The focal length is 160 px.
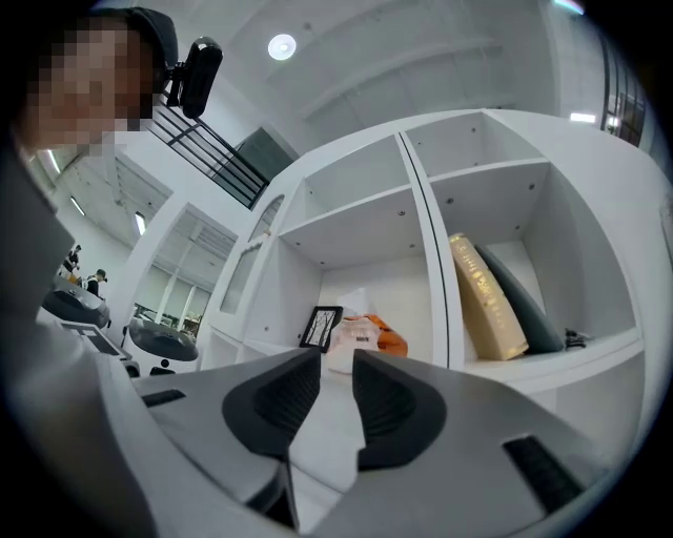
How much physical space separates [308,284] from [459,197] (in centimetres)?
47.8

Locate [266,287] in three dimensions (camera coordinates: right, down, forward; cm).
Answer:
(-18.9, 5.6, 39.6)

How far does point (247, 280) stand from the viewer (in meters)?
0.403

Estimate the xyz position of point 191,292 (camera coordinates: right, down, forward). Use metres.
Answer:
(-4.634, 0.840, 3.940)

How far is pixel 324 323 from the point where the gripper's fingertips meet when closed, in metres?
0.389

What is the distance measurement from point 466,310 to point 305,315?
438 mm

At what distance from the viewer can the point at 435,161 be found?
421 millimetres

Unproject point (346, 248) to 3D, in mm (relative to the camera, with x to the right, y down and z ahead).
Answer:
(25, -52, 455)

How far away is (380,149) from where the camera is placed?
436mm

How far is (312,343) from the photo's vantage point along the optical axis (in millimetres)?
440

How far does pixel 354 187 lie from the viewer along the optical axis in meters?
0.575

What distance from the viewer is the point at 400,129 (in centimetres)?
37.3

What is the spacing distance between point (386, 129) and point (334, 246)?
4.121ft

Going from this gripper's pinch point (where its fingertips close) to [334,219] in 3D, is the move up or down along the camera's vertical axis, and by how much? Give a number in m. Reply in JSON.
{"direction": "up", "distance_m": 0.163}

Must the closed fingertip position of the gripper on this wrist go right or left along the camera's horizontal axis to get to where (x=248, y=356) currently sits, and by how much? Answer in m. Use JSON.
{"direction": "left", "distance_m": 0.203}

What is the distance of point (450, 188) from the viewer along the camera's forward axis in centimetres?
23.6

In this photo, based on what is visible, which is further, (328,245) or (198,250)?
(198,250)

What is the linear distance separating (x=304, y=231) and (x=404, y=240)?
10.32 inches

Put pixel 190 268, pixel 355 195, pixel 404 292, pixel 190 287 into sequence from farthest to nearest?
pixel 190 287
pixel 190 268
pixel 355 195
pixel 404 292

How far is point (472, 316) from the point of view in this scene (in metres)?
0.230

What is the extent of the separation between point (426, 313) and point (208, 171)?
2986 millimetres

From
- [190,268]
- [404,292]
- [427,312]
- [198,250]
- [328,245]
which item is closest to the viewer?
[427,312]

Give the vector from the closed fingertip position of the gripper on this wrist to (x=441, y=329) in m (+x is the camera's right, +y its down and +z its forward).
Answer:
(0.117, 0.014, 0.038)

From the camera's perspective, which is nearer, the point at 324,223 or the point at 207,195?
the point at 324,223

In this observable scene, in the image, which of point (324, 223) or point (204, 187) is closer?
point (324, 223)

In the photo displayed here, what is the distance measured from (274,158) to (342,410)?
389.3 cm

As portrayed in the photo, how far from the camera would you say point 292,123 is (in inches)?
85.27
